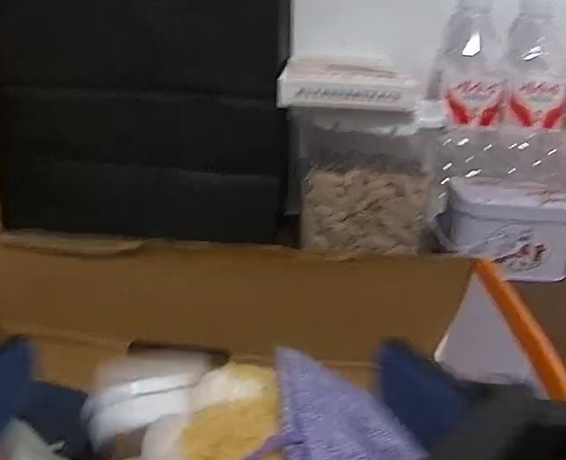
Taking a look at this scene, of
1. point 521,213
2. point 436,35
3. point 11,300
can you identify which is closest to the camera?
point 11,300

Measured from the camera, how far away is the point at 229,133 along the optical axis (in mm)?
480

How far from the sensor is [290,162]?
19.81 inches

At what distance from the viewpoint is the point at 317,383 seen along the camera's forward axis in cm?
22.1

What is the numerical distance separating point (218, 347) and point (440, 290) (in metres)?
0.128

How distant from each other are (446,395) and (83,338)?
0.284m

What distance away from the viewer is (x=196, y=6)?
0.454 metres

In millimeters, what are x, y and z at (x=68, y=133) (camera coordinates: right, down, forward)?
(-183, -82, 497)

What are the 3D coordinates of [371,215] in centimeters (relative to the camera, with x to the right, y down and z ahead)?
(6.9, -1.1, 47.4)

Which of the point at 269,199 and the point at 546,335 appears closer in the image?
the point at 546,335

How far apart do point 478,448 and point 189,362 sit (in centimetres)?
27.9

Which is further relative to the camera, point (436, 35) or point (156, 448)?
point (436, 35)

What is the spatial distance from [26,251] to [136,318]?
0.074m

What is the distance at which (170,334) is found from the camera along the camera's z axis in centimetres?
34.4

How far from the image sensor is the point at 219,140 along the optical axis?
483mm

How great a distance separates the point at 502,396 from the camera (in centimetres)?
9.1

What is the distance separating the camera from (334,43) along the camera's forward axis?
56.2 centimetres

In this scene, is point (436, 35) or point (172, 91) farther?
point (436, 35)

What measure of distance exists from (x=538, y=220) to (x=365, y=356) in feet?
0.689

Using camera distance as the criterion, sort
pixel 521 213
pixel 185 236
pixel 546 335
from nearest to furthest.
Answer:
pixel 546 335 → pixel 521 213 → pixel 185 236

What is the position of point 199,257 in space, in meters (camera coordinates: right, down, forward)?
(-0.044, 0.015, 0.325)

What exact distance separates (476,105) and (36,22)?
1.277 ft

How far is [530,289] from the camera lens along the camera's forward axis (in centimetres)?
46.0
